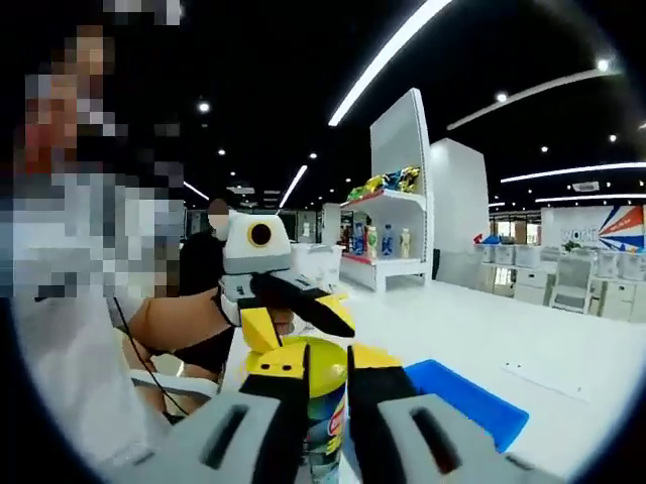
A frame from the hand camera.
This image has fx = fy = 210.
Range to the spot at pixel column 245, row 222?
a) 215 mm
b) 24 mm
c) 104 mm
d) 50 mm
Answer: a
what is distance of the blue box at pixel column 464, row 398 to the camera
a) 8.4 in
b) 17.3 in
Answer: a
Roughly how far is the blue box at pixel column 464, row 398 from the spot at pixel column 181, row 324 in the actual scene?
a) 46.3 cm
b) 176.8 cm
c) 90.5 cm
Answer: a
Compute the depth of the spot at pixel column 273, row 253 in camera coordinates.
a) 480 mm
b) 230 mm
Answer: b
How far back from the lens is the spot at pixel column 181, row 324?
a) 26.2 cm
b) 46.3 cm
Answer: a
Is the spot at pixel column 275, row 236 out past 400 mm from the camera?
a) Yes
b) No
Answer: b
